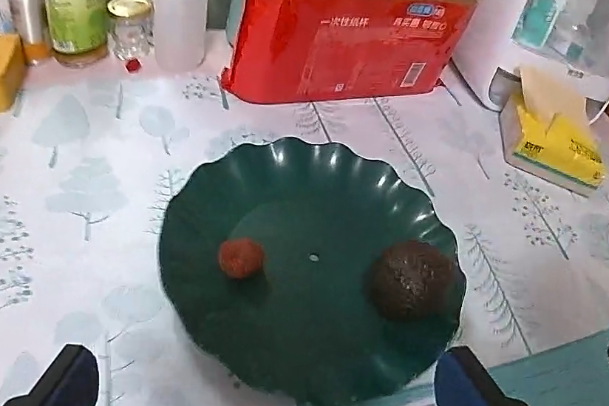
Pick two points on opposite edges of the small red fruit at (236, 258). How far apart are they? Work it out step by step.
True size: about 3.3 cm
Edges: (218, 258), (264, 258)
Size in the image = 264 - 218 = 46 px
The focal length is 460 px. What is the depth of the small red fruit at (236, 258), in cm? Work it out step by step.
Depth = focal length * true size / size in the image = 460 * 3.3 / 46 = 33.0 cm
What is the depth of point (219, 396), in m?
0.29
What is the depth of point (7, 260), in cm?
32.8
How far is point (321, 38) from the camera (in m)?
0.42
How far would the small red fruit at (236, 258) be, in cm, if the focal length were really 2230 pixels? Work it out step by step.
Depth = focal length * true size / size in the image = 2230 * 3.3 / 46 = 160.0 cm
